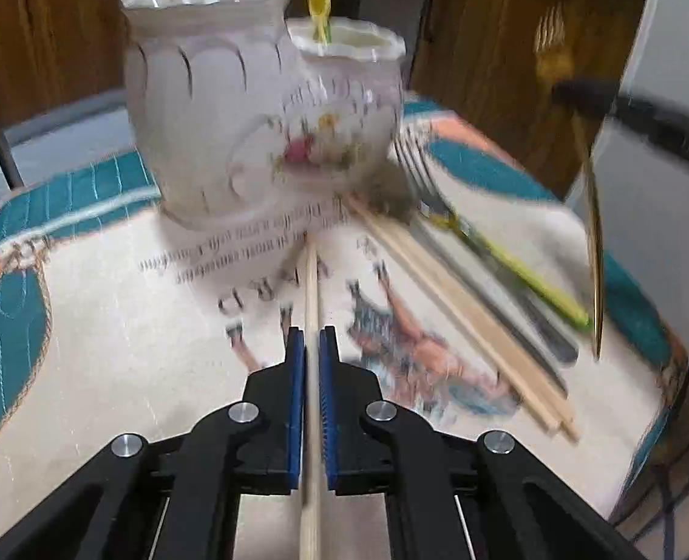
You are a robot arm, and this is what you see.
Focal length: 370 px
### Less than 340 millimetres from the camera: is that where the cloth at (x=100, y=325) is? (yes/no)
yes

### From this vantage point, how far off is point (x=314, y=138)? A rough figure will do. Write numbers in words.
one hundred ninety-seven millimetres

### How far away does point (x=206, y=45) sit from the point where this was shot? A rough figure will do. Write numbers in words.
one hundred twenty-five millimetres

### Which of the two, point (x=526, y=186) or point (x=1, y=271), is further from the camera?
point (x=526, y=186)

